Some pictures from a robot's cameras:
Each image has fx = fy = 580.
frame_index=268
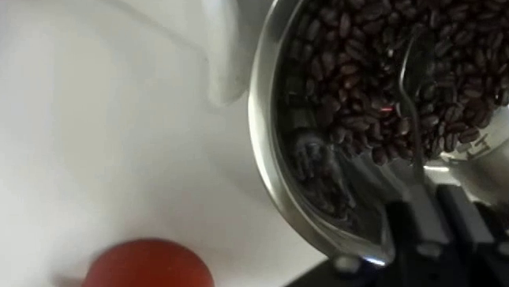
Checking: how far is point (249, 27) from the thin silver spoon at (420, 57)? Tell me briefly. The distance is about 92mm.
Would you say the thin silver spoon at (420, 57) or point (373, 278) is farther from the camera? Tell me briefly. That's the thin silver spoon at (420, 57).
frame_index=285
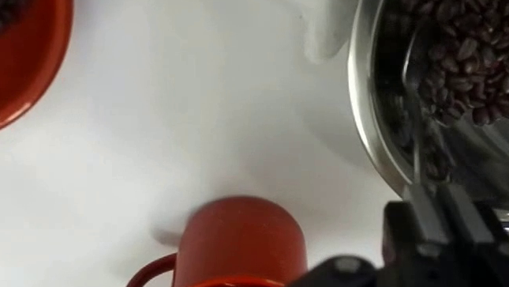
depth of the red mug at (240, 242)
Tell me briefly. About 319mm from the camera.
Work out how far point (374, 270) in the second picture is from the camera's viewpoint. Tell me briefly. Around 120mm.
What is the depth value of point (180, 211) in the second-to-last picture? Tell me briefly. Approximately 352mm.
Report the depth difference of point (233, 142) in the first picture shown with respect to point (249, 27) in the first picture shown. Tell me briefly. Something like 62mm.
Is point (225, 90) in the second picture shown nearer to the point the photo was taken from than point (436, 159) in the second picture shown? no
